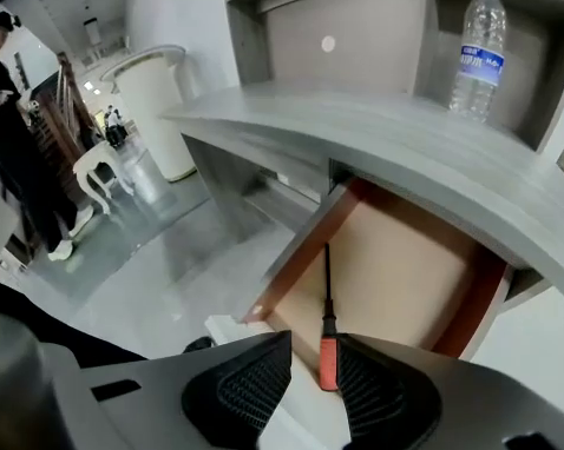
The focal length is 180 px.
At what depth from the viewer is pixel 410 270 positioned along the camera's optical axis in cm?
14.4

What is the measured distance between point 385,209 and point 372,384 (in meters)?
0.169

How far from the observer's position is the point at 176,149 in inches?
37.35

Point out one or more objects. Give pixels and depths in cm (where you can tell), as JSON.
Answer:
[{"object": "screwdriver", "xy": [326, 325]}, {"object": "water bottle", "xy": [479, 31]}, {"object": "open wooden drawer", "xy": [407, 267], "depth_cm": 14.6}]

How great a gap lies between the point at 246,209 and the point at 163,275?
1.844 ft

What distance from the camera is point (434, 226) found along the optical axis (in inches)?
5.67

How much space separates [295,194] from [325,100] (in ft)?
1.705

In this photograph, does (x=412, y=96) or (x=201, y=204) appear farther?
(x=201, y=204)

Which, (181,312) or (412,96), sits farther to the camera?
(181,312)

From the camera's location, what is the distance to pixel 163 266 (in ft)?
2.742

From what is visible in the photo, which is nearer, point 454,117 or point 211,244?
point 454,117

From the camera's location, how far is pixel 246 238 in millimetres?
975

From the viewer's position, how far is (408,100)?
7.90 inches

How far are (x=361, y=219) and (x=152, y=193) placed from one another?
125.5 cm

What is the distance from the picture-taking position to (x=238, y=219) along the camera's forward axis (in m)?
0.885

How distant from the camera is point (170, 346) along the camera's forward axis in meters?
0.676

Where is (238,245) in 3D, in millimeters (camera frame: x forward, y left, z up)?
(954, 232, -108)

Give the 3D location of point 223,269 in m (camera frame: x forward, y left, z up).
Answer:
(0.879, 0.298, -0.218)
